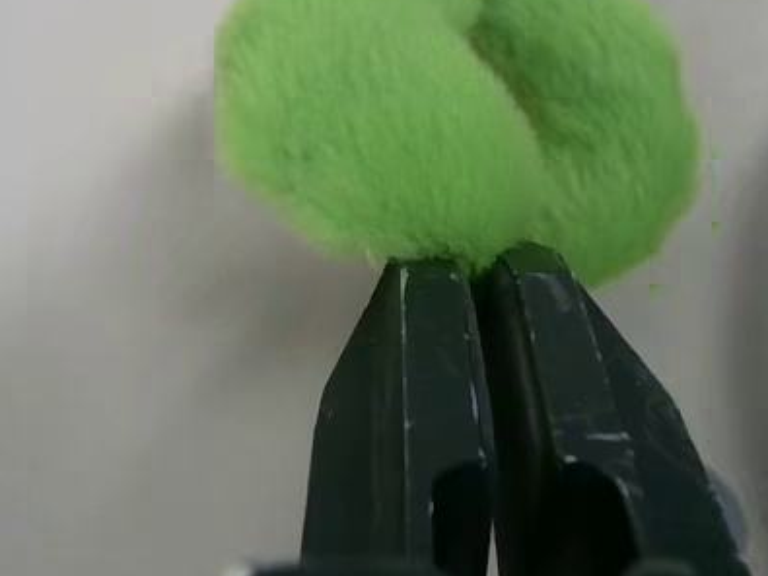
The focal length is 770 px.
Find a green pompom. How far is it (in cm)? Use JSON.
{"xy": [442, 88], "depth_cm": 9.1}
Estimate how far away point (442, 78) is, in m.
0.091
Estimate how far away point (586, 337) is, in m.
0.073
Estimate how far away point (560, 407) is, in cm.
6.5
